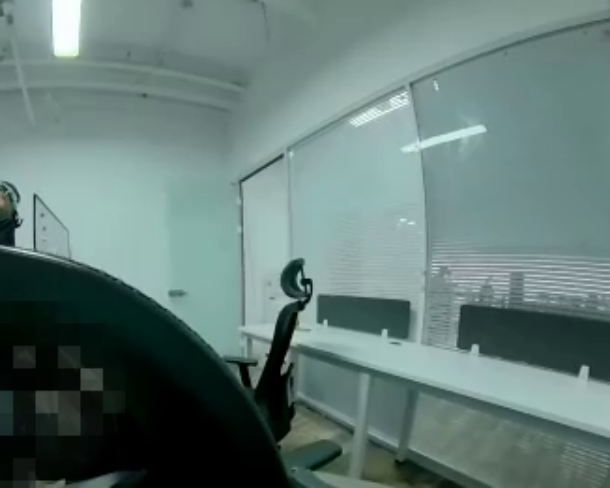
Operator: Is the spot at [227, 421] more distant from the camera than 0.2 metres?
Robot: no
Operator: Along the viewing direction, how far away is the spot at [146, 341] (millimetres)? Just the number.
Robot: 67
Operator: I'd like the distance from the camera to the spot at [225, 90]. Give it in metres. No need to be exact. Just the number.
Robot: 3.46
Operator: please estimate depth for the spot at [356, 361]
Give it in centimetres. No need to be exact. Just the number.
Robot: 129
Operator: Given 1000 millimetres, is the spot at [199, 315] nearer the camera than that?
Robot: no
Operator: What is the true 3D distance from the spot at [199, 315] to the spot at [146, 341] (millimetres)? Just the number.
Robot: 3357
